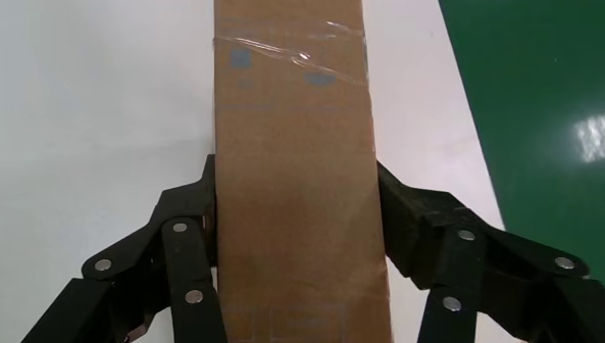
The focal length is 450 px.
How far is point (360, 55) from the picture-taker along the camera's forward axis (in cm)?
15.1

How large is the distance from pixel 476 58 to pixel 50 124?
0.323 metres

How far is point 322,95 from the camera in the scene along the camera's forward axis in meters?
0.145

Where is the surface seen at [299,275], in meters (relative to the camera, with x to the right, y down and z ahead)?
(-0.001, 0.031, 0.132)

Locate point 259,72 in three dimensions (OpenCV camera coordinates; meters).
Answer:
(-0.014, -0.032, 0.142)

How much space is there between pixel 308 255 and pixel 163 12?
0.248m

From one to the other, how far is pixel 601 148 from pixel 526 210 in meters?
0.086

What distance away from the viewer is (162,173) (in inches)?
11.49

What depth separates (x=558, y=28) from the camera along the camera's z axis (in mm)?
382

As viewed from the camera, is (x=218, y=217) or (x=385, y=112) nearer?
(x=218, y=217)

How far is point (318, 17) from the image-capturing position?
151 mm

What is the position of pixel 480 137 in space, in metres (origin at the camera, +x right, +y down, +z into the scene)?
(0.135, -0.026, 0.352)

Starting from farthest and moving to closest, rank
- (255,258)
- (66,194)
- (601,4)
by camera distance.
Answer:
1. (601,4)
2. (66,194)
3. (255,258)

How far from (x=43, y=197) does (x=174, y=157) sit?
0.294 ft

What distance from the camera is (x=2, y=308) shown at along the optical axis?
261 millimetres

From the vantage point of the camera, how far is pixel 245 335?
0.412 ft

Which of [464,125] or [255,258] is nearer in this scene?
[255,258]

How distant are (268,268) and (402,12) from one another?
280mm

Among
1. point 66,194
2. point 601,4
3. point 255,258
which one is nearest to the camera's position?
point 255,258

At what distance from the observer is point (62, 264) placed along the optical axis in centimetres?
27.0

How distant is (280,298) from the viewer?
13.0 cm
